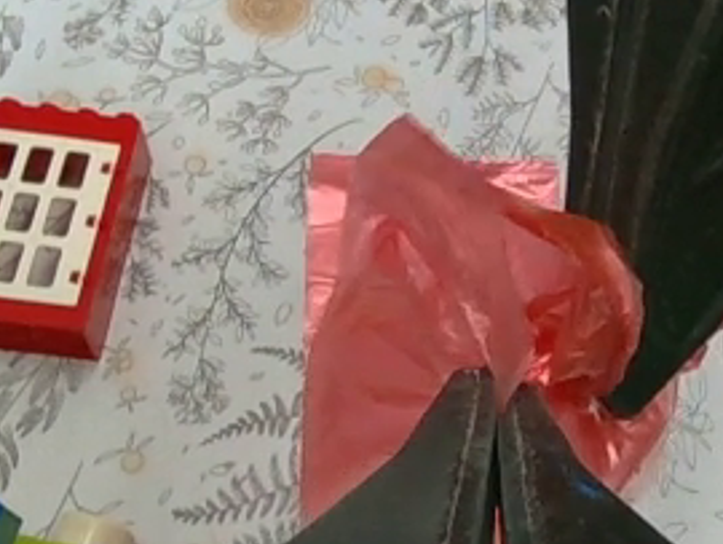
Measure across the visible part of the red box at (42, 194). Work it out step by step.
Real size ~ 9.9 cm
Edges: (1, 349), (65, 111)
Size in the image = sqrt((65 - 1)**2 + (349 - 111)**2) = 246 px
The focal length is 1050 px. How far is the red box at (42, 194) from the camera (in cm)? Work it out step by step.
Distance from the camera = focal length * real size / size in the image = 1050 * 9.9 / 246 = 42.3 cm
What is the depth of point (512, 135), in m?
0.496
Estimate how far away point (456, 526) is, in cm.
9.0
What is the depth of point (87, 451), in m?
0.401
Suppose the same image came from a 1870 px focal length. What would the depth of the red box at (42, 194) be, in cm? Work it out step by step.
Distance from the camera = focal length * real size / size in the image = 1870 * 9.9 / 246 = 75.3 cm
